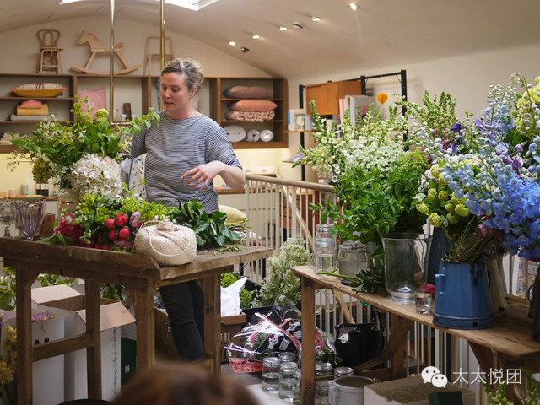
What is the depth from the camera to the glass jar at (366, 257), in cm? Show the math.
Opposite edges: (365, 244), (366, 269)
True size across the line of sight: about 9.4 cm
Apparent size = sqrt((366 - 365)^2 + (269 - 244)^2) = 25 px
Focal length: about 660 px
Distance from the camera = focal length * true size / apparent size = 660 * 9.4 / 25 = 248.2 cm
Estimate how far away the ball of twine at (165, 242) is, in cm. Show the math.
Opposite edges: (133, 243), (196, 243)
True size across the line of sight: about 19.9 cm
Apparent size = 196 - 133 = 63 px
Distance from the camera = focal length * true size / apparent size = 660 * 19.9 / 63 = 208.5 cm
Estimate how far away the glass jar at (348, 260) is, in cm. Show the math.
Opposite edges: (349, 240), (348, 276)
True size across the line of sight: about 13.2 cm
Apparent size = sqrt((349 - 348)^2 + (276 - 240)^2) = 36 px
Distance from the camera = focal length * true size / apparent size = 660 * 13.2 / 36 = 242.0 cm
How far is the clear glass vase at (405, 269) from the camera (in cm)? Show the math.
Opposite edges: (406, 234), (406, 304)
True size across the line of sight: about 22.8 cm
Apparent size = 304 - 234 = 70 px
Distance from the camera = focal length * true size / apparent size = 660 * 22.8 / 70 = 215.0 cm
